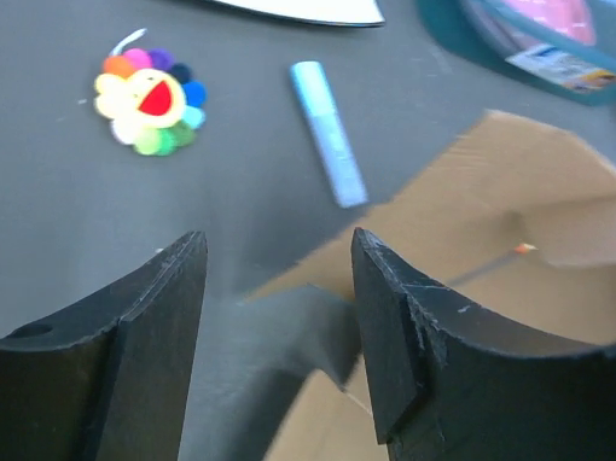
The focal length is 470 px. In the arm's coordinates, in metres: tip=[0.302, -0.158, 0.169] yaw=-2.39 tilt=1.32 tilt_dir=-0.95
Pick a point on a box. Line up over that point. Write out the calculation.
Box: pixel (518, 180)
Spot straight below the gripper: (163, 310)
Error right in the picture ≈ 0.111 m
Error up in the picture ≈ 0.040 m
Picture right, in the arm's axes = (cos(yaw), sin(yaw)) = (cos(-2.39), sin(-2.39)) = (-0.731, -0.683)
Picture up, in the arm's axes = (-sin(yaw), cos(yaw)) = (0.683, -0.731)
Move = error right × picture right + error up × picture up = 0.111 × (-0.731, -0.683) + 0.040 × (0.683, -0.731) = (-0.054, -0.105) m
Goal = tip + move = (0.302, -0.158) + (-0.054, -0.105) = (0.248, -0.263) m
Length of the move = √((-0.054)² + (-0.105)²) = 0.118 m
Lined up to begin with (within 0.02 m)? 0.118 ≥ 0.02, so no
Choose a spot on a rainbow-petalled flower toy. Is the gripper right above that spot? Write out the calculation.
Rainbow-petalled flower toy: pixel (151, 99)
Spot straight below the gripper: (163, 310)
Error right in the picture ≈ -0.025 m
Error up in the picture ≈ 0.125 m
Picture right, in the arm's axes = (cos(yaw), sin(yaw)) = (cos(-2.39), sin(-2.39)) = (-0.731, -0.683)
Picture up, in the arm's axes = (-sin(yaw), cos(yaw)) = (0.683, -0.731)
Move = error right × picture right + error up × picture up = -0.025 × (-0.731, -0.683) + 0.125 × (0.683, -0.731) = (0.104, -0.074) m
Goal = tip + move = (0.302, -0.158) + (0.104, -0.074) = (0.406, -0.232) m
Length of the move = √(0.104² + (-0.074)²) = 0.128 m
Lined up (within 0.02 m)? 0.128 ≥ 0.02, so no
